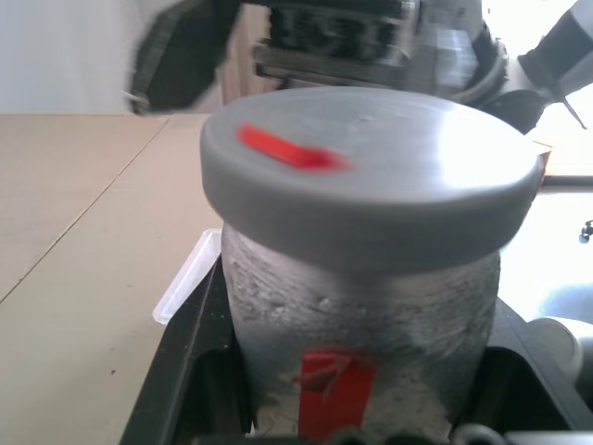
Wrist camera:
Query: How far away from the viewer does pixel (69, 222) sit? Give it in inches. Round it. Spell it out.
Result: Fifteen inches
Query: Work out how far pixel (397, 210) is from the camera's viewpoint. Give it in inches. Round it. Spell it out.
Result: Two inches
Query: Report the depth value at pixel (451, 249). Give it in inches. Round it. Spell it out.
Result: Two inches
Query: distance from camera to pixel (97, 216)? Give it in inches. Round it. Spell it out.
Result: Fifteen inches
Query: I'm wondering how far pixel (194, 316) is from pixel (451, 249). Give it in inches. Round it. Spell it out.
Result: Two inches
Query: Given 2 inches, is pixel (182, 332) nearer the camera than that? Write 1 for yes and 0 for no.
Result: 0
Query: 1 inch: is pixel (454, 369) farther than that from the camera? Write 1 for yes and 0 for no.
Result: 1
